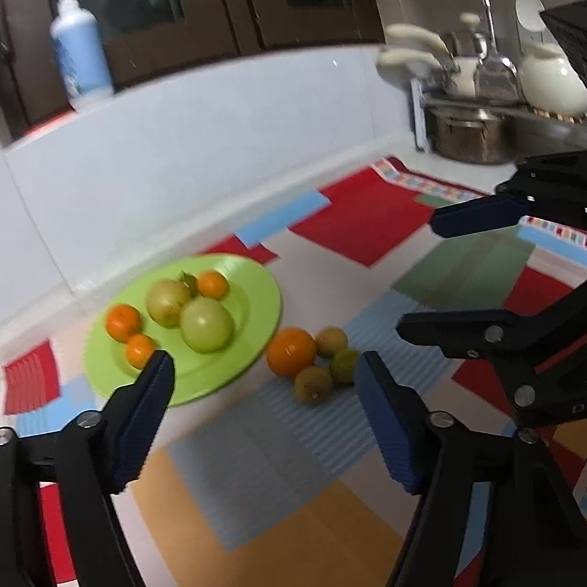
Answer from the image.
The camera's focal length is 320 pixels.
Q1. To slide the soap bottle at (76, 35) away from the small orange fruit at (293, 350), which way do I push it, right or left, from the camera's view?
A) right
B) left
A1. B) left

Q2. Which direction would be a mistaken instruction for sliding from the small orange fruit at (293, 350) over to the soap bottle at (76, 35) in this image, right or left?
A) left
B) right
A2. B) right

